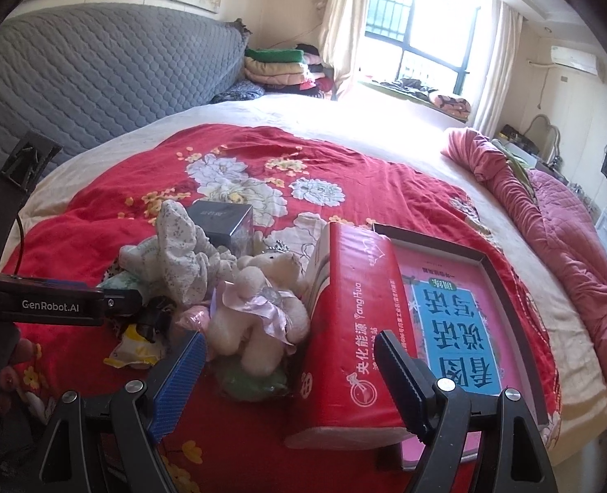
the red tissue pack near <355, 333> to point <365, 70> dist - 357.6 cm
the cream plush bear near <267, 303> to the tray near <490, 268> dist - 38.0 cm
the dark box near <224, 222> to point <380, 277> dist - 15.8 cm
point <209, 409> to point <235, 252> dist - 15.1 cm
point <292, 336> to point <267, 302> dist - 2.7 cm
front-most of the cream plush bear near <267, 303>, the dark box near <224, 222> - The cream plush bear
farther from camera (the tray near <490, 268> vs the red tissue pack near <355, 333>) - The tray
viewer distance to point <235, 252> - 24.9 cm
